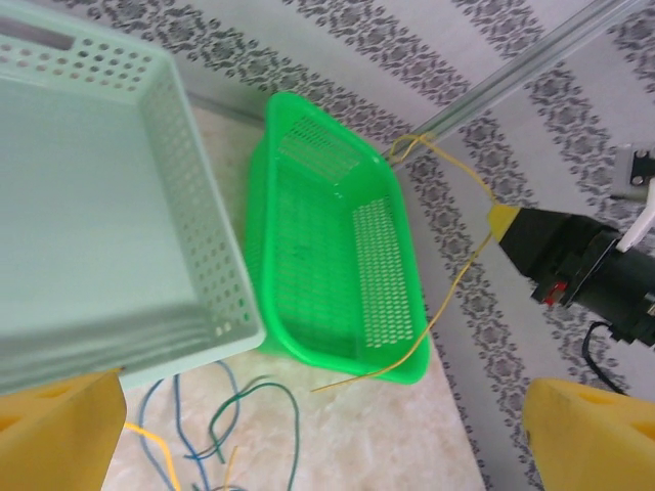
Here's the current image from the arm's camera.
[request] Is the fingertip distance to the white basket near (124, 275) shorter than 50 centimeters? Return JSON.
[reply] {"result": true}
